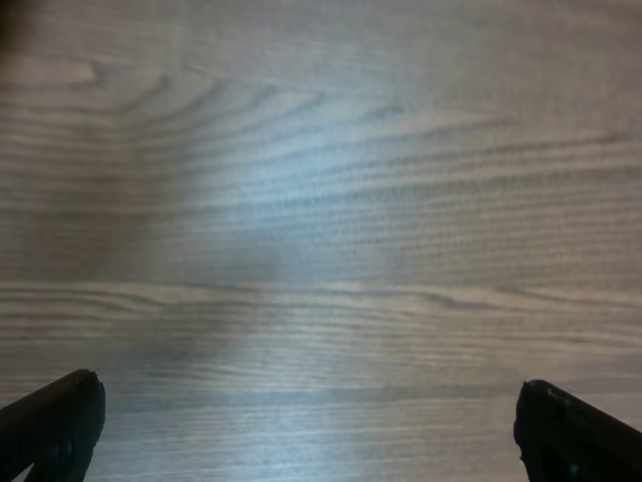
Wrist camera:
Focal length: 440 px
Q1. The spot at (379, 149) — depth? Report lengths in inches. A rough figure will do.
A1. About 11 inches

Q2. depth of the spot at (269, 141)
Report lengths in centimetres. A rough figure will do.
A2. About 27 centimetres

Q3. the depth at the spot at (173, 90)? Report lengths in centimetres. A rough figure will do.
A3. About 25 centimetres

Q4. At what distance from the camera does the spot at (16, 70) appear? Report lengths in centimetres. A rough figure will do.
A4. About 23 centimetres

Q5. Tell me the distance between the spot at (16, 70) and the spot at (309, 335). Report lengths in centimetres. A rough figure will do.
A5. About 23 centimetres

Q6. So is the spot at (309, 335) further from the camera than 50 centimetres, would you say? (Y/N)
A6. N

